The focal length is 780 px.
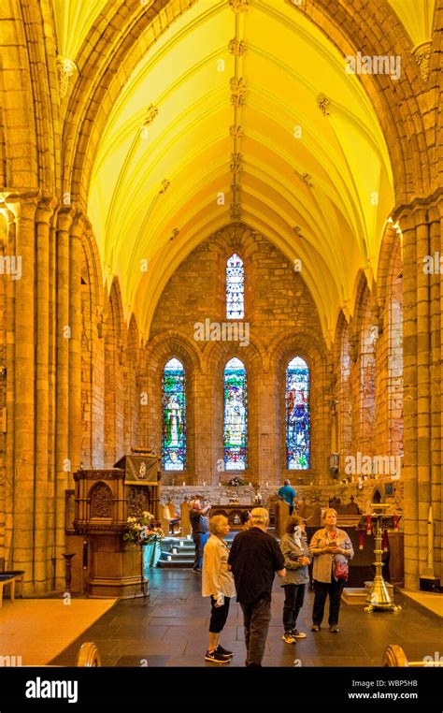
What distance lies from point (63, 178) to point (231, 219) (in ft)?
50.0

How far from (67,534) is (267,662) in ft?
19.2

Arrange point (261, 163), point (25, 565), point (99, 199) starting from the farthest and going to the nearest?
1. point (261, 163)
2. point (99, 199)
3. point (25, 565)

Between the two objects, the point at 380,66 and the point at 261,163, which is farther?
the point at 261,163

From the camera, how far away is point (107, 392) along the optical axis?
910 inches

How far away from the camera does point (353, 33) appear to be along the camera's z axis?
14.1 metres

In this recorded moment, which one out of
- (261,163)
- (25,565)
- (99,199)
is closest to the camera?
(25,565)

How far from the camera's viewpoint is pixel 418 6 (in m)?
13.3

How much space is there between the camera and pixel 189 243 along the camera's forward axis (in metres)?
28.2

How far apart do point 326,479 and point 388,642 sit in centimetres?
1884

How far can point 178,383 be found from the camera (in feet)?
94.1

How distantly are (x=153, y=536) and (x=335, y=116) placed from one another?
11.4 m

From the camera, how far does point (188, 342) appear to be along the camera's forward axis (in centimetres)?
2825

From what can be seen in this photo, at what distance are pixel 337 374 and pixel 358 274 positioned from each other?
5.02m

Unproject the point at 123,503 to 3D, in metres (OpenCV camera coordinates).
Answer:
(-1.48, 2.23, 11.79)

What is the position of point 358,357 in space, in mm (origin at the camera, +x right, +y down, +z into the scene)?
(3905, 40, 22203)

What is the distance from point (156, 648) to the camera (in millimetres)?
7750

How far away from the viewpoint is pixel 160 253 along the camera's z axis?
26.7m

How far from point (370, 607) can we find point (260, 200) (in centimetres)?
1886

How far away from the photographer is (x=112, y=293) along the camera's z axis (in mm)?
22984

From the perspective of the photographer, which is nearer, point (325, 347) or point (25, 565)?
point (25, 565)

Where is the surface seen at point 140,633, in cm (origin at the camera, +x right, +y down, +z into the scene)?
(-89, 305, 856)

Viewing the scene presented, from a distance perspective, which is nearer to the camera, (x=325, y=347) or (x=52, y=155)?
(x=52, y=155)
